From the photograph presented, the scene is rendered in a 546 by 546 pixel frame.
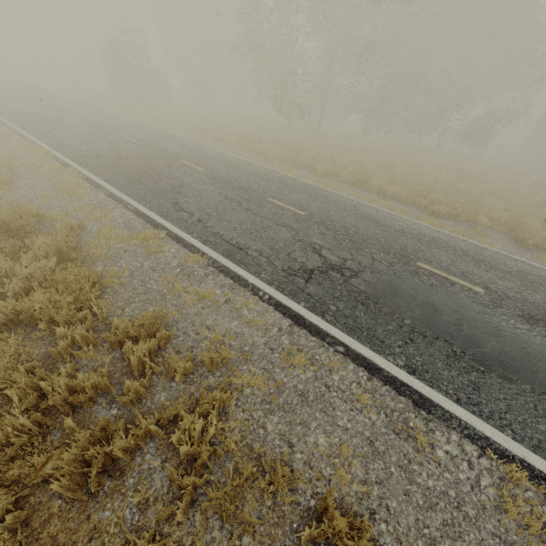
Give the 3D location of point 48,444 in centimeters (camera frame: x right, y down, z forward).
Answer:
(-232, 176, 281)

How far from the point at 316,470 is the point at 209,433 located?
4.14 ft

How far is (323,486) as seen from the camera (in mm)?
2930

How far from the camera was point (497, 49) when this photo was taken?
883 inches

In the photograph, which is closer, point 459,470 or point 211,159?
point 459,470

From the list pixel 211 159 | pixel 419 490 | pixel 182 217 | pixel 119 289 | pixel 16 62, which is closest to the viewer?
pixel 419 490

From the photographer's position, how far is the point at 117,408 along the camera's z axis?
3.30 meters

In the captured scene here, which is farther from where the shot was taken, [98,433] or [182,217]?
[182,217]

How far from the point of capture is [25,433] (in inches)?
116

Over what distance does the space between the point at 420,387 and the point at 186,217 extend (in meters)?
6.47

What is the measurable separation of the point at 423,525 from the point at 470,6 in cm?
3357

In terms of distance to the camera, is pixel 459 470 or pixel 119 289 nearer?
pixel 459 470

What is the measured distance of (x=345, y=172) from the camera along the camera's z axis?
547 inches

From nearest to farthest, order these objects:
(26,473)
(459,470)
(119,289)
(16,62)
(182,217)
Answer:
(26,473) < (459,470) < (119,289) < (182,217) < (16,62)

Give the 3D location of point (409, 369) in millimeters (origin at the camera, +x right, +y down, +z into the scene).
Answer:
(2087, 1485, 4188)

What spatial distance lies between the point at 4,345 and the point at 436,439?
5936 mm

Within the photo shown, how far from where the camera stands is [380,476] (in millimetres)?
3088

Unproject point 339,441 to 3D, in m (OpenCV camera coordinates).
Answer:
(0.82, 2.06, 3.34)

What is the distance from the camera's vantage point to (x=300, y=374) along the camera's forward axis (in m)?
4.05

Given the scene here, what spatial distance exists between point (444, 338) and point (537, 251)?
814 cm

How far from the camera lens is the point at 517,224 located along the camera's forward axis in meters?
10.7
